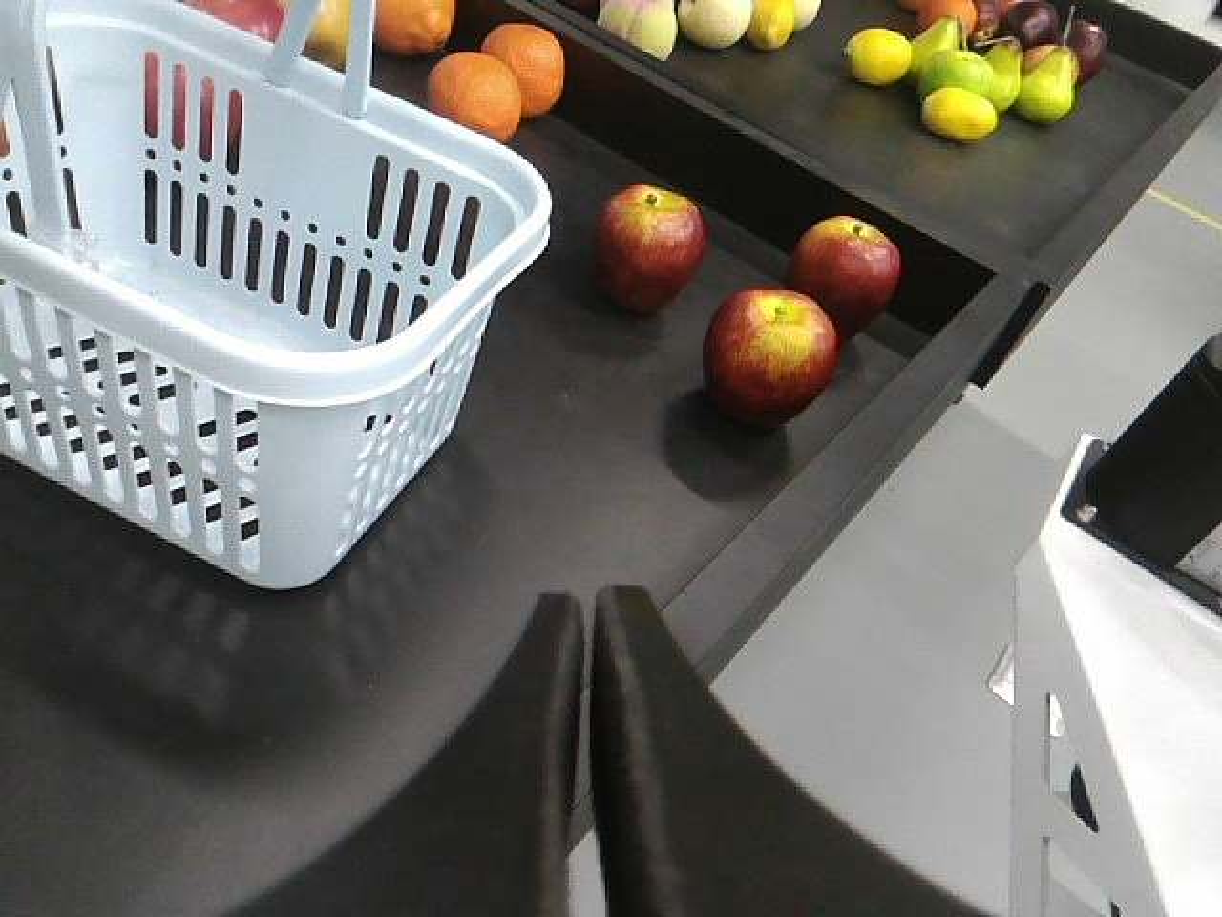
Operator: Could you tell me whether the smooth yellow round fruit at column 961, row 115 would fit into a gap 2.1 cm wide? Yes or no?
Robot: No.
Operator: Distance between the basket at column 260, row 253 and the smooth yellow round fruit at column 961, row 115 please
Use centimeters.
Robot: 81 cm
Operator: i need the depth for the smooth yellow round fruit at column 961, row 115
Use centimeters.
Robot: Looks like 103 cm.
